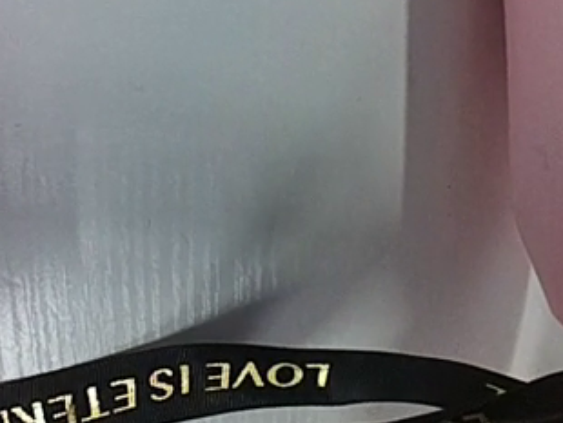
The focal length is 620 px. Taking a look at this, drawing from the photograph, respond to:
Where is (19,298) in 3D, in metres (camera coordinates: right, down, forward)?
(-0.059, 0.021, 0.131)

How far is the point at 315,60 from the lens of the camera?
0.566 ft

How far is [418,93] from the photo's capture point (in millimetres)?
205

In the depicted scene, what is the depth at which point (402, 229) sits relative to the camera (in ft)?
0.700

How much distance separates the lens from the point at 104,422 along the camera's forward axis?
0.149m

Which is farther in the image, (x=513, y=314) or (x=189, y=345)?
(x=513, y=314)

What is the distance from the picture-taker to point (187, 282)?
0.160 meters

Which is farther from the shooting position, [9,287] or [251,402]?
[251,402]

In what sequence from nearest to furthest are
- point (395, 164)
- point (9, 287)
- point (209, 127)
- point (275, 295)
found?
point (9, 287), point (209, 127), point (275, 295), point (395, 164)

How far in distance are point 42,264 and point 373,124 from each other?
0.110m

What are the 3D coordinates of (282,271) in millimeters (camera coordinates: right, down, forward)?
(0, 18, 181)

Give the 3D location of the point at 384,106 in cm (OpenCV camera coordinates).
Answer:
(3.3, -3.4, 19.5)

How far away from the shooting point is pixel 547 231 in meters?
0.204

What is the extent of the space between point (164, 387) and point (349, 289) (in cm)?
7.3

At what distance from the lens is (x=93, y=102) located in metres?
0.134

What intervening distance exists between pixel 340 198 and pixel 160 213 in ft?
0.204

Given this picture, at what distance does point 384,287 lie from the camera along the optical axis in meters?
0.213

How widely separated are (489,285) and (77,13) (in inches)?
8.15

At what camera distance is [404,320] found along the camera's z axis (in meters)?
0.224

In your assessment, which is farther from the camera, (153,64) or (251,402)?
(251,402)

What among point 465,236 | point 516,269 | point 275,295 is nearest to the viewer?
point 275,295

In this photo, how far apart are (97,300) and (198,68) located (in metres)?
0.062

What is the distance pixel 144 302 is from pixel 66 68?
0.199 ft
